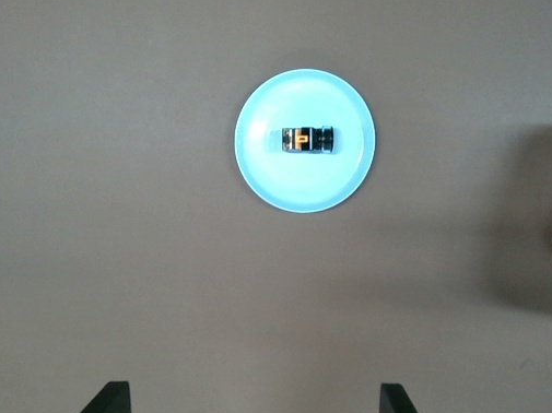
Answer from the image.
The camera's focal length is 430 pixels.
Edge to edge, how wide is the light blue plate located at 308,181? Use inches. 7.3 inches
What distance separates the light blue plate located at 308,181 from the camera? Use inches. 22.9 inches
